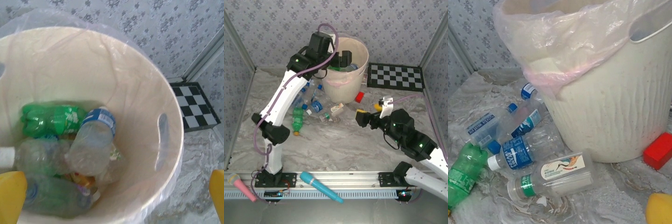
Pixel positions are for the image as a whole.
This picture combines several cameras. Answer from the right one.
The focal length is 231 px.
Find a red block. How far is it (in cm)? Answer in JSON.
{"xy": [661, 149], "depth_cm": 38.7}
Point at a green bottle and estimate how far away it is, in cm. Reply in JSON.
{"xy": [462, 176], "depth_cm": 47.5}
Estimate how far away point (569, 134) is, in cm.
42.1
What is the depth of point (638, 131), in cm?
36.9
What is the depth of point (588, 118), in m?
0.354
